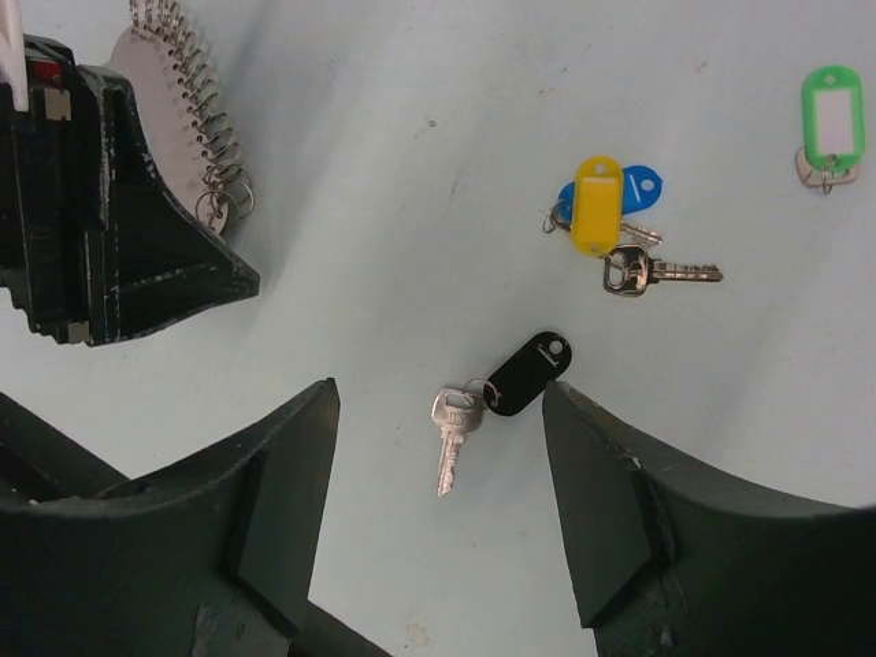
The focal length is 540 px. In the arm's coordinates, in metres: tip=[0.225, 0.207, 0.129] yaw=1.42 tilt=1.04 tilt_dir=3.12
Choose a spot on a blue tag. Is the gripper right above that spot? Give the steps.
Blue tag: at (638, 189)
Where the gripper would land: (493, 398)
Gap right in the picture ≈ 0.070 m
Gap up in the picture ≈ 0.097 m
Picture right, in the arm's axes = (cos(yaw), sin(yaw)) = (cos(1.42), sin(1.42)) = (0.150, 0.989)
Picture up, in the arm's axes = (-sin(yaw), cos(yaw)) = (-0.989, 0.150)
Move = gap right × picture right + gap up × picture up = 0.070 × (0.150, 0.989) + 0.097 × (-0.989, 0.150) = (-0.085, 0.084) m
Goal = tip + move = (0.225, 0.207) + (-0.085, 0.084) = (0.140, 0.291) m
Distance to move = √((-0.085)² + 0.084²) = 0.120 m
Lined up (within 0.02 m)? 0.120 ≥ 0.02, so no
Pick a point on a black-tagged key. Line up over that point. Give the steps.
Black-tagged key: at (527, 372)
Where the gripper would land: (493, 398)
Gap right in the picture ≈ 0.016 m
Gap up in the picture ≈ 0.012 m
Picture right, in the arm's axes = (cos(yaw), sin(yaw)) = (cos(1.42), sin(1.42)) = (0.150, 0.989)
Picture up, in the arm's axes = (-sin(yaw), cos(yaw)) = (-0.989, 0.150)
Move = gap right × picture right + gap up × picture up = 0.016 × (0.150, 0.989) + 0.012 × (-0.989, 0.150) = (-0.009, 0.018) m
Goal = tip + move = (0.225, 0.207) + (-0.009, 0.018) = (0.216, 0.225) m
Distance to move = √((-0.009)² + 0.018²) = 0.02012 m
Already lined up (within 0.02 m)? 0.02012 ≥ 0.02, so no
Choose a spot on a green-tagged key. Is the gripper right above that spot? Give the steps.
Green-tagged key: at (831, 121)
Where the gripper would land: (493, 398)
Gap right in the picture ≈ 0.154 m
Gap up in the picture ≈ 0.122 m
Picture right, in the arm's axes = (cos(yaw), sin(yaw)) = (cos(1.42), sin(1.42)) = (0.150, 0.989)
Picture up, in the arm's axes = (-sin(yaw), cos(yaw)) = (-0.989, 0.150)
Move = gap right × picture right + gap up × picture up = 0.154 × (0.150, 0.989) + 0.122 × (-0.989, 0.150) = (-0.098, 0.171) m
Goal = tip + move = (0.225, 0.207) + (-0.098, 0.171) = (0.127, 0.378) m
Distance to move = √((-0.098)² + 0.171²) = 0.197 m
Lined up (within 0.02 m)? 0.197 ≥ 0.02, so no
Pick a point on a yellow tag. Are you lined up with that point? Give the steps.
Yellow tag: at (597, 205)
Where the gripper would land: (493, 398)
Gap right in the picture ≈ 0.051 m
Gap up in the picture ≈ 0.089 m
Picture right, in the arm's axes = (cos(yaw), sin(yaw)) = (cos(1.42), sin(1.42)) = (0.150, 0.989)
Picture up, in the arm's axes = (-sin(yaw), cos(yaw)) = (-0.989, 0.150)
Move = gap right × picture right + gap up × picture up = 0.051 × (0.150, 0.989) + 0.089 × (-0.989, 0.150) = (-0.080, 0.064) m
Goal = tip + move = (0.225, 0.207) + (-0.080, 0.064) = (0.145, 0.271) m
Distance to move = √((-0.080)² + 0.064²) = 0.102 m
Lined up (within 0.02 m)? 0.102 ≥ 0.02, so no
